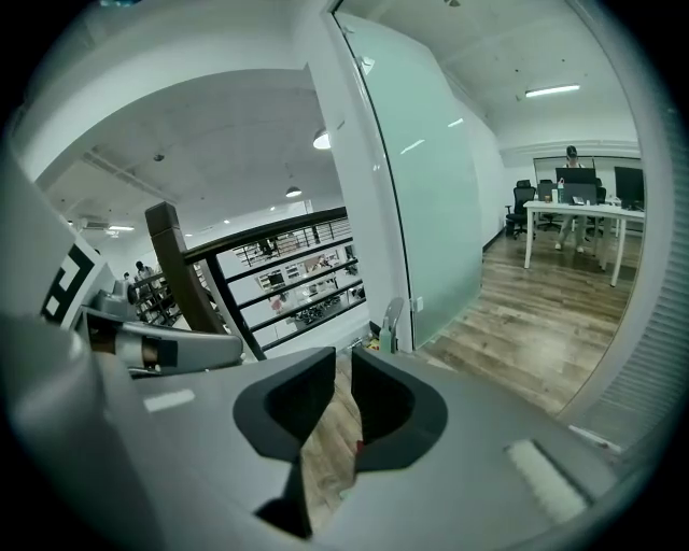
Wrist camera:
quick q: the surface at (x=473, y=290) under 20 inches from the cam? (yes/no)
no
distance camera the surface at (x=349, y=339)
about 46.2 inches
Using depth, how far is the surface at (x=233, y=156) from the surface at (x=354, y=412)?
about 187.3 inches
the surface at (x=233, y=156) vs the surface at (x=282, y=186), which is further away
the surface at (x=282, y=186)
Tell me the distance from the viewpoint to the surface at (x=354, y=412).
about 26.8 inches
